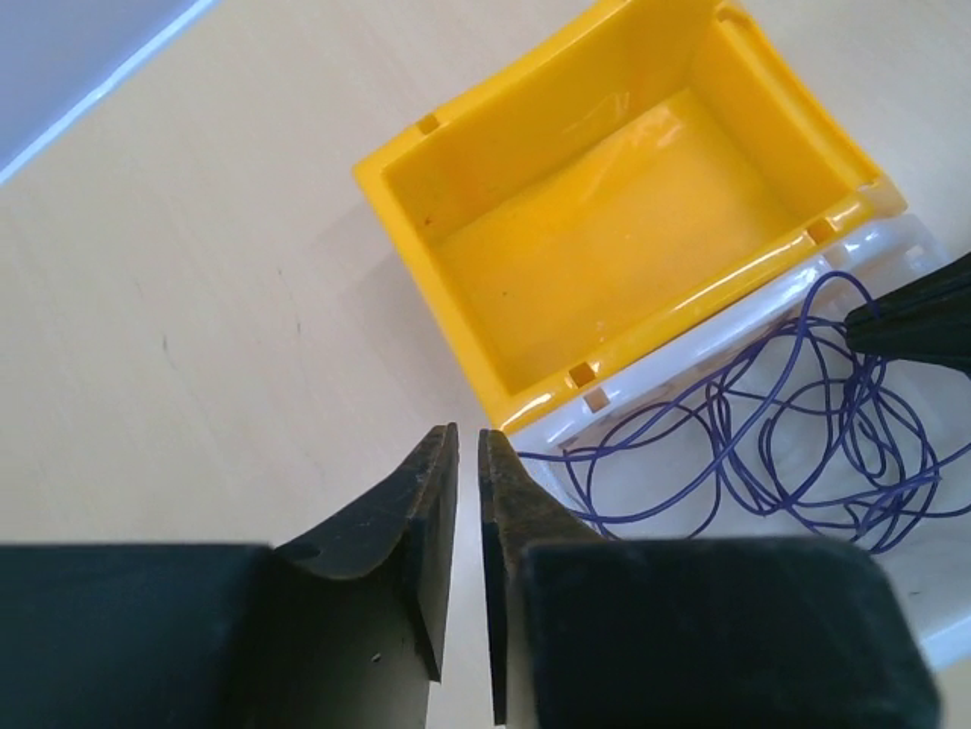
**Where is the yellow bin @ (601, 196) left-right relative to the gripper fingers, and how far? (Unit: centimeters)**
About 5.9 centimeters right, I think.

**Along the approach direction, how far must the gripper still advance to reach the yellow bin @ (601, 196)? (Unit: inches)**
6.3 inches in the pointing direction.

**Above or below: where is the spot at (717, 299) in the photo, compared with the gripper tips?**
The spot at (717, 299) appears above the gripper tips in the photo.

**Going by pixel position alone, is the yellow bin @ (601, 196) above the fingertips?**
Yes.

